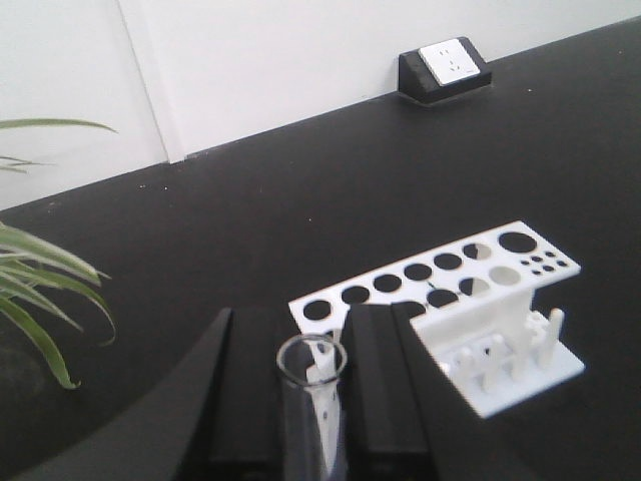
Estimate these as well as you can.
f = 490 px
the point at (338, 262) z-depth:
0.568 metres
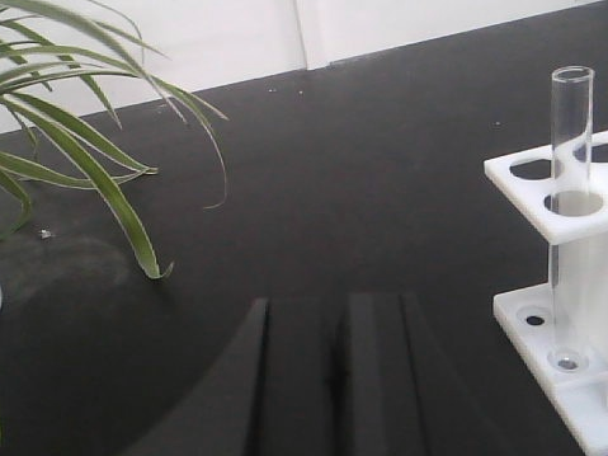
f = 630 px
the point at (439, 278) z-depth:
0.386 metres
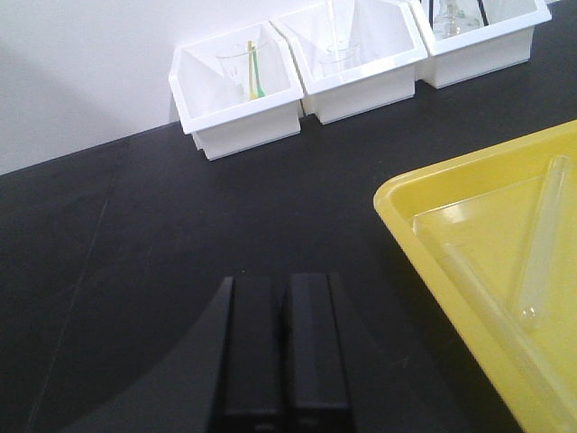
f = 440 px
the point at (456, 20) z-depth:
0.636 metres
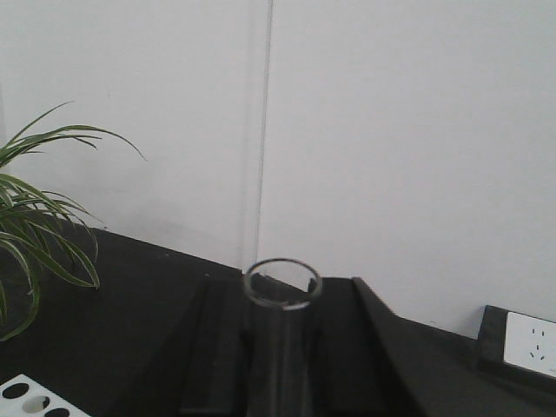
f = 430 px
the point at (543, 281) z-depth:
0.669 metres
